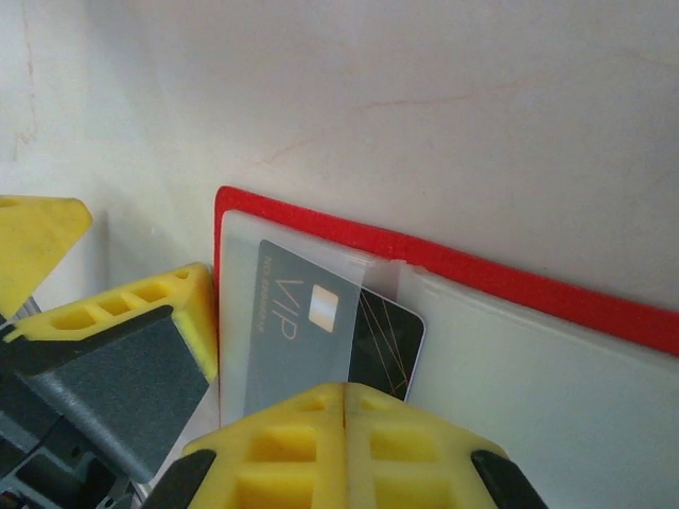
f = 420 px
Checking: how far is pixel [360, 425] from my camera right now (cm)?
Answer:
7.1 cm
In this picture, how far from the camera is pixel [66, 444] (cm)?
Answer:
10.9 cm
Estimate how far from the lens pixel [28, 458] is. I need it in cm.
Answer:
10.1 cm
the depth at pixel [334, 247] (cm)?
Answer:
11.4 cm
